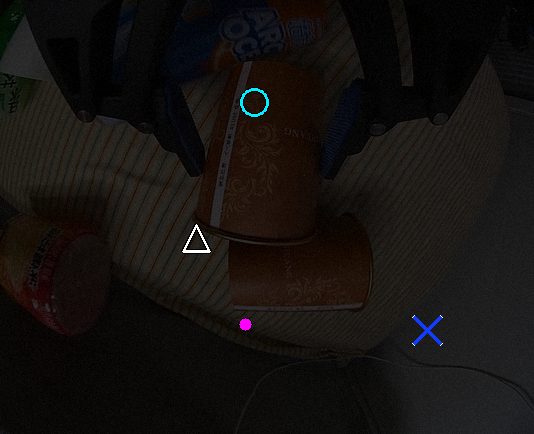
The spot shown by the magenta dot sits 214 mm from the camera.
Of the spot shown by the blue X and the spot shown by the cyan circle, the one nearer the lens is the spot shown by the cyan circle.
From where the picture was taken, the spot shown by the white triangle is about 164 mm away.
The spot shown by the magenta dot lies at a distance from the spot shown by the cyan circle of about 203 mm.
